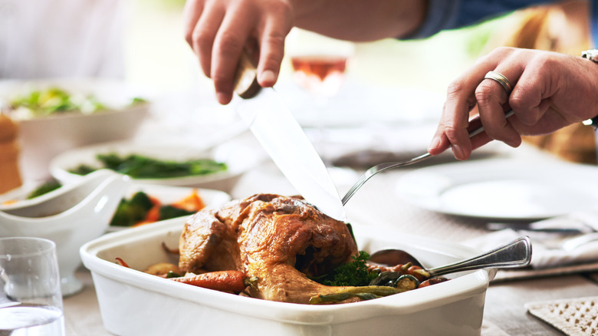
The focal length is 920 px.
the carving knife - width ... 0.036 m.
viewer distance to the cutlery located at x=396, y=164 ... 0.789 m.
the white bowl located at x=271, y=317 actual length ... 0.299 m.
